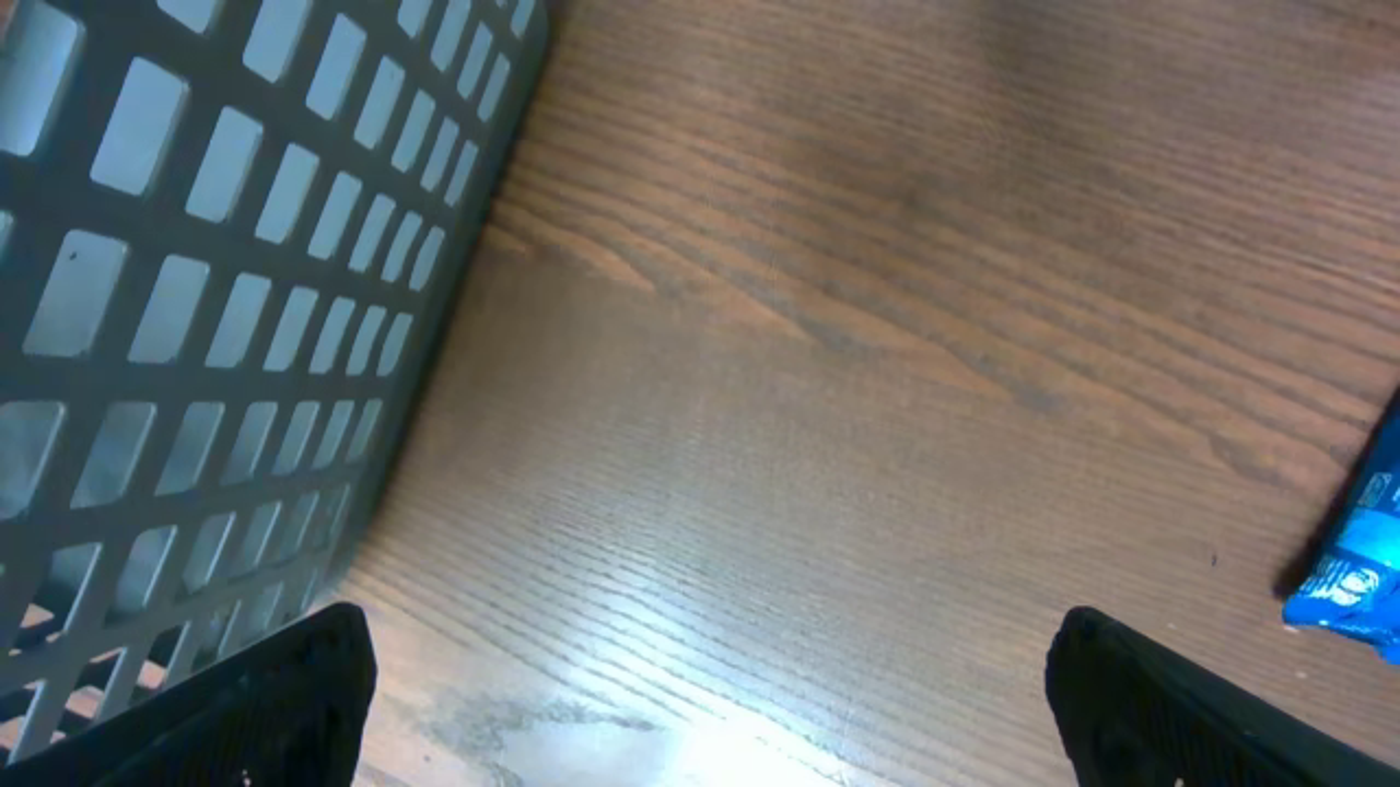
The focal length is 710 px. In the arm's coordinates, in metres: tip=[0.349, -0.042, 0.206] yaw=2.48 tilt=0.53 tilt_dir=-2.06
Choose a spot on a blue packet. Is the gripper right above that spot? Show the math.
Blue packet: pixel (1344, 602)
Spot straight below the gripper: (752, 504)
Offset right in the picture ~ 0.224 m
Offset up in the picture ~ -0.031 m
Picture right, in the arm's axes = (cos(yaw), sin(yaw)) = (cos(2.48), sin(2.48)) = (-0.789, 0.614)
Picture up, in the arm's axes = (-sin(yaw), cos(yaw)) = (-0.614, -0.789)
Move = offset right * picture right + offset up * picture up = 0.224 * (-0.789, 0.614) + (-0.031) * (-0.614, -0.789) = (-0.158, 0.162) m
Goal = tip + move = (0.349, -0.042) + (-0.158, 0.162) = (0.191, 0.120) m
Length of the move = sqrt((-0.158)**2 + 0.162**2) = 0.226 m
Lined up (within 0.02 m)? 0.226 >= 0.02, so no
